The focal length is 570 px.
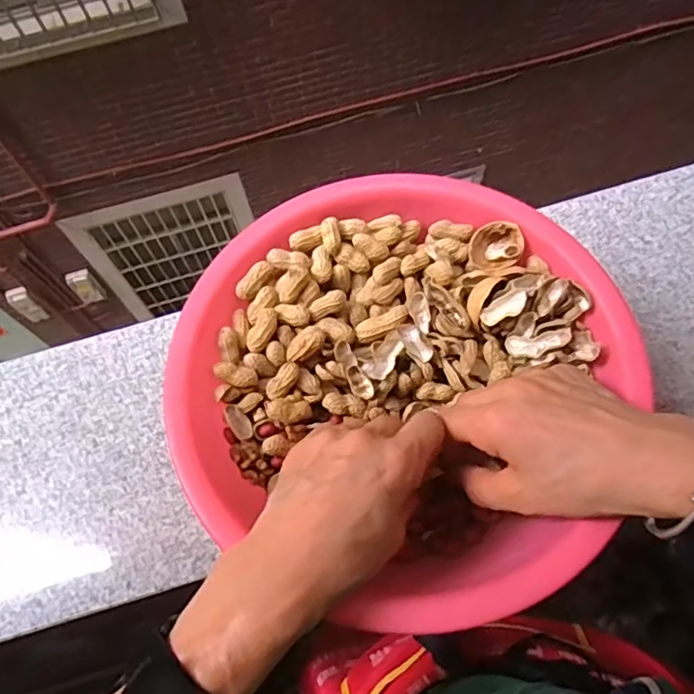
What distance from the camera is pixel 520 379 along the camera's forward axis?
0.296m

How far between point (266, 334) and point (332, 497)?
4.99 inches

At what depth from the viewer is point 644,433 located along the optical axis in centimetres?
26.1

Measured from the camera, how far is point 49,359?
43.5 centimetres

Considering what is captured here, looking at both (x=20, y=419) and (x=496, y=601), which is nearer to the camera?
(x=496, y=601)

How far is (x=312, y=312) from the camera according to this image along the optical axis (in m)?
0.360

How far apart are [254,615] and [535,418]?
0.156m

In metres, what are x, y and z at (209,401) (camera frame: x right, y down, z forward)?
(-0.083, 0.033, 0.340)

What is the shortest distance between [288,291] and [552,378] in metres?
0.167

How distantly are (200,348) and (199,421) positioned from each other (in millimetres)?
46

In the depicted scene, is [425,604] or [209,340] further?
[209,340]

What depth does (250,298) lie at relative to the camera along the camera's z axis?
36.5cm

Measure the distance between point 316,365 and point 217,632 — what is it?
16.8 cm

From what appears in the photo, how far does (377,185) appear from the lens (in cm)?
37.7

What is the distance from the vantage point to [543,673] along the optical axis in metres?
0.371

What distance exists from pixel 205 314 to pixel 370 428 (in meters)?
0.131

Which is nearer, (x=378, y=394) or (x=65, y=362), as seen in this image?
(x=378, y=394)

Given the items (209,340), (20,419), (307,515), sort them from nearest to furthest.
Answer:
(307,515)
(209,340)
(20,419)

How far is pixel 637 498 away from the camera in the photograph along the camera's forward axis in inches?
9.99

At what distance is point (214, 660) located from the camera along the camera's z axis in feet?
0.751

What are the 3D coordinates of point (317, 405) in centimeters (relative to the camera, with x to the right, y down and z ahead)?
(-1.8, 3.7, 35.9)

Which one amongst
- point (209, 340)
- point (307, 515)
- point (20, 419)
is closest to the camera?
point (307, 515)

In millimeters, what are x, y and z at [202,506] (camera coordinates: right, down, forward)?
(-77, 85, 301)
